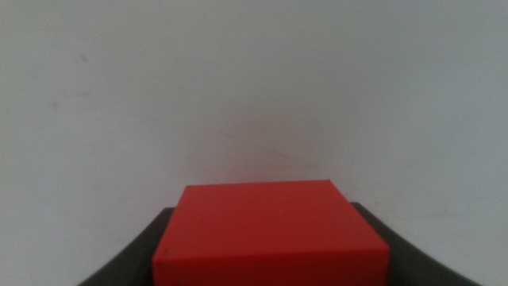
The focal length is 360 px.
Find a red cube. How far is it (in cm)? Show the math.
Location: (281, 233)
Opposite edges: (164, 233), (375, 233)
Apparent size = 375 − 164 = 211 px
Real size ≈ 5.5 cm
Depth = focal length × real size ÷ apparent size = 360 × 5.5 ÷ 211 = 9.4 cm
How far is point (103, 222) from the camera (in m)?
0.140
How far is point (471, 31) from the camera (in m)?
0.153
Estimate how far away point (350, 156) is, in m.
0.152
